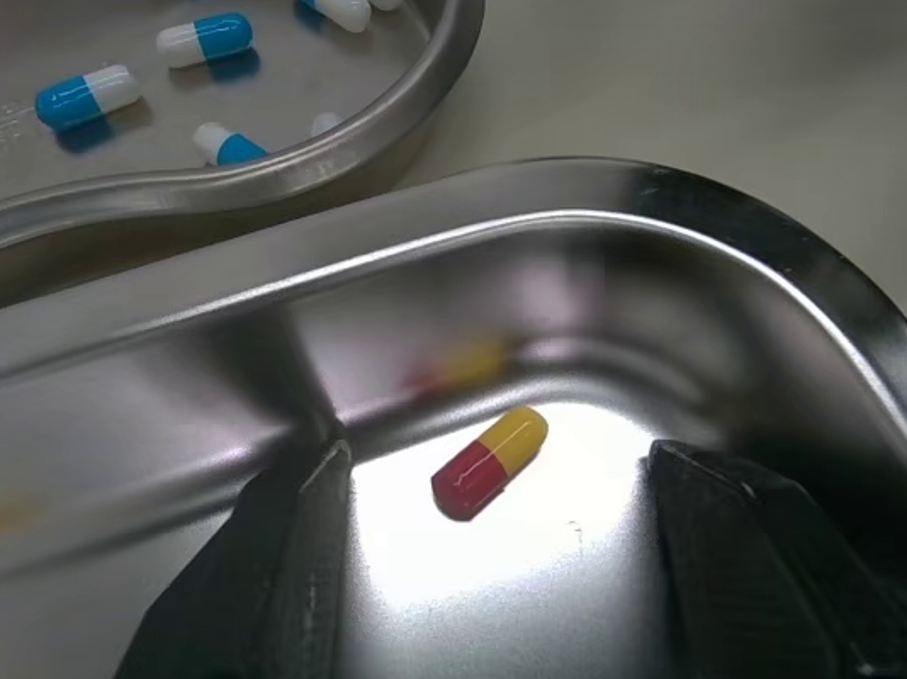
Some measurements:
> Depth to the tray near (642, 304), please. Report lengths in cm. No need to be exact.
Around 10 centimeters.
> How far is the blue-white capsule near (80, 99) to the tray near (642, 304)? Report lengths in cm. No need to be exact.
roughly 11 centimeters
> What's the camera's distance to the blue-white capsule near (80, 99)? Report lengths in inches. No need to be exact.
Roughly 5 inches.
